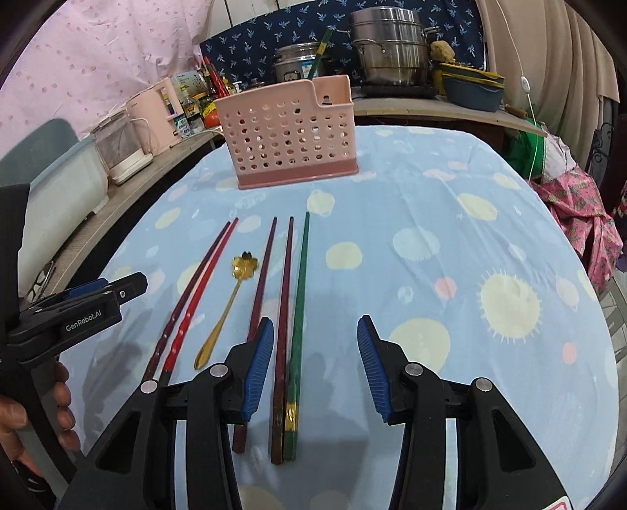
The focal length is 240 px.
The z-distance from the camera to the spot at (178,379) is 160mm.
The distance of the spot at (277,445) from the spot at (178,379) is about 99mm.
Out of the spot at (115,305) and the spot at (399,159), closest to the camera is the spot at (115,305).
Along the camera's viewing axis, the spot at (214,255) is 253mm out.
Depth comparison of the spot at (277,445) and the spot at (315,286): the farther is the spot at (315,286).
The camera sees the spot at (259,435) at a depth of 126mm.
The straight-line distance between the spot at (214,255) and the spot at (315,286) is 124mm.
